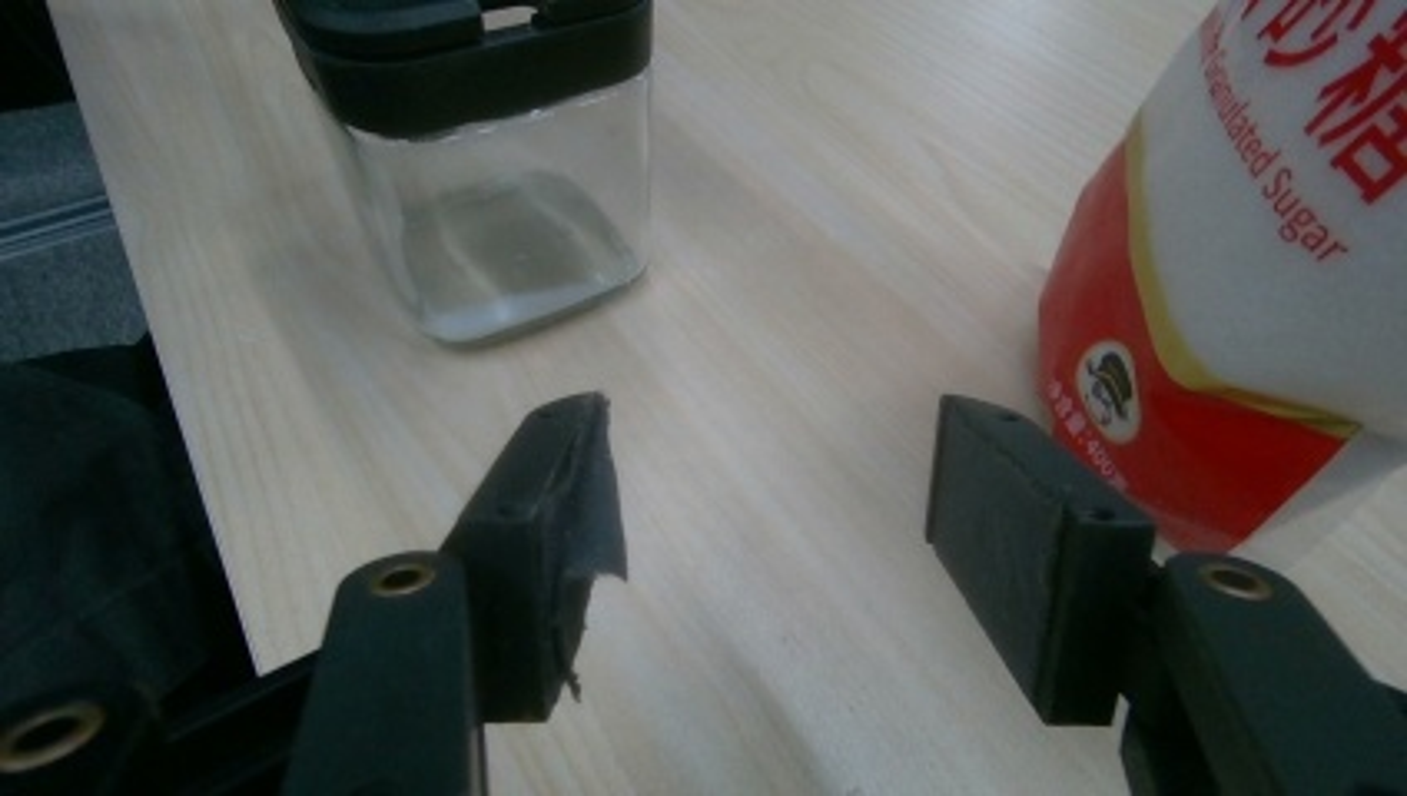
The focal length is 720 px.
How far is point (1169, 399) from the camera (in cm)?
13.9
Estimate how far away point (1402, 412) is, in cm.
11.3
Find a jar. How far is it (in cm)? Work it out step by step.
Location: (499, 200)
Opposite edges: (343, 172), (648, 172)
Apparent span = 648 − 343 = 305 px
True span ≈ 7.1 cm
Distance from the camera = focal length × true span / apparent span = 720 × 7.1 / 305 = 16.8 cm
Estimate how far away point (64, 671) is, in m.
0.222
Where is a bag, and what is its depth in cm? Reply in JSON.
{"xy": [1262, 250], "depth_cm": 11.8}
